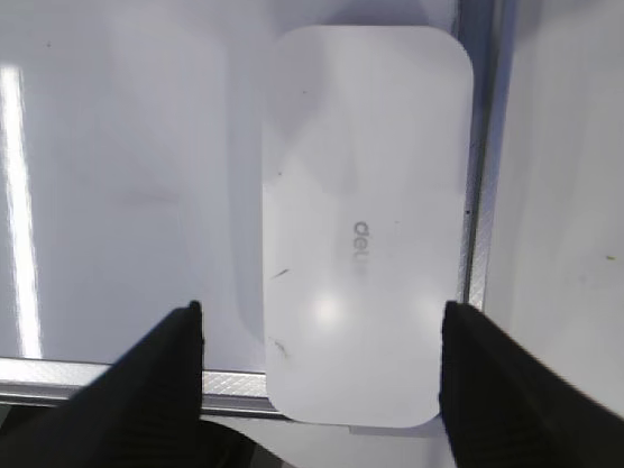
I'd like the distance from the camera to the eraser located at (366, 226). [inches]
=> 6.5
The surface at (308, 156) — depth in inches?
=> 6.4
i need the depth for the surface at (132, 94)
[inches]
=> 7.6
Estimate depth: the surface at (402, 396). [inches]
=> 7.2
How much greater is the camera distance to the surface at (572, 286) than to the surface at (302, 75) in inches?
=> 2.0
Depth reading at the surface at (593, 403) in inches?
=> 3.2
